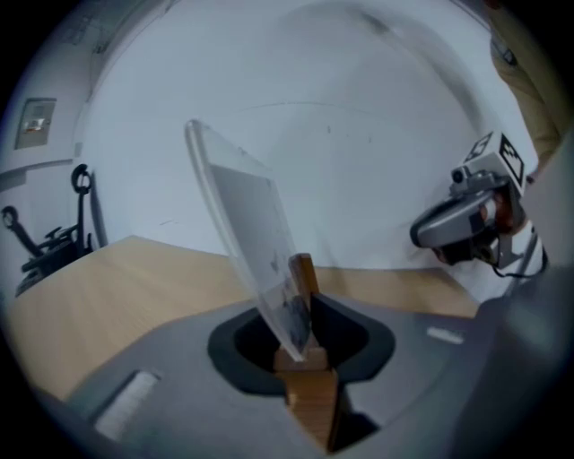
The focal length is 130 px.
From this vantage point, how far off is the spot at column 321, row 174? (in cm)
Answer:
22.2 cm
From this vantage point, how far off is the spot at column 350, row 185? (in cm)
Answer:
22.1 cm
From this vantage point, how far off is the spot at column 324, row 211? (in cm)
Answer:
24.6 cm
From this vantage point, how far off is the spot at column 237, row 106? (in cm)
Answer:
20.0 cm
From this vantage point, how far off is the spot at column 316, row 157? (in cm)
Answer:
21.4 cm
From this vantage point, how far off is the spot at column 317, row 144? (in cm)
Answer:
20.8 cm
